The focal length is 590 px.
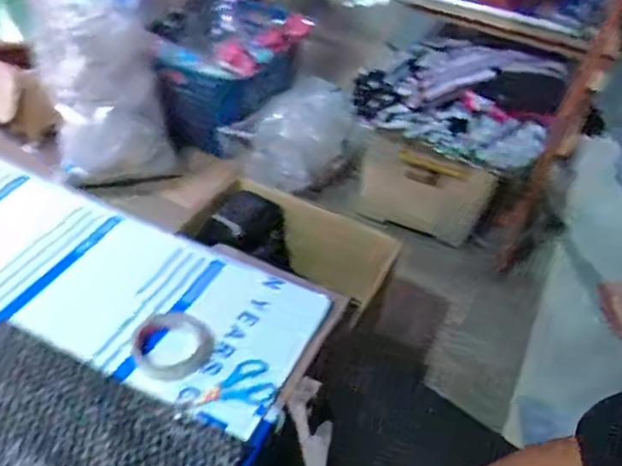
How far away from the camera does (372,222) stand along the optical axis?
1687 millimetres

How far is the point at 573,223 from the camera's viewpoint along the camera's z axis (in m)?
1.69

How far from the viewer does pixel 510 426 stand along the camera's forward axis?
1.33 m

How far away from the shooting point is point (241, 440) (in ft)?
2.11

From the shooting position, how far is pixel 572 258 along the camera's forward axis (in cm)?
174.2

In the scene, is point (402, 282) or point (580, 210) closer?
point (402, 282)

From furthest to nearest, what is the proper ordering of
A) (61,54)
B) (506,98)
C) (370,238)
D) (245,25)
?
(245,25), (61,54), (506,98), (370,238)

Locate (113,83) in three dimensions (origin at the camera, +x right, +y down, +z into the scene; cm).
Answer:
(-48.5, -36.9, 145.0)

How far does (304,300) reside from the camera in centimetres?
79.8

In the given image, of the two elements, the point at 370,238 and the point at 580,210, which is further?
the point at 580,210

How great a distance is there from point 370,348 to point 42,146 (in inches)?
41.88

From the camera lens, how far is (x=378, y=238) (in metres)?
1.09

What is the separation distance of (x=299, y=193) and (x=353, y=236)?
0.61 meters

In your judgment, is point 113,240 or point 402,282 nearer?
point 113,240

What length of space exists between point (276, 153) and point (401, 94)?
45.9 cm

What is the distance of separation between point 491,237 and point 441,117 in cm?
50.0

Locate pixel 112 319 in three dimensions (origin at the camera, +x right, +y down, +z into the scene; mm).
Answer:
(-286, 125, 849)

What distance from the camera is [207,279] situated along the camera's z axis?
0.80 m

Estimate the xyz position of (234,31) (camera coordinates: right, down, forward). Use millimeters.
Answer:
(-253, -668, 1941)

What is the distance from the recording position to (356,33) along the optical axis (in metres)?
2.61

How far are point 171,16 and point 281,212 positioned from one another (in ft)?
3.71

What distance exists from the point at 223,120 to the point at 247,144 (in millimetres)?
92

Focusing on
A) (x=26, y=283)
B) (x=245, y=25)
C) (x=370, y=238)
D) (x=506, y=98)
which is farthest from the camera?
(x=245, y=25)
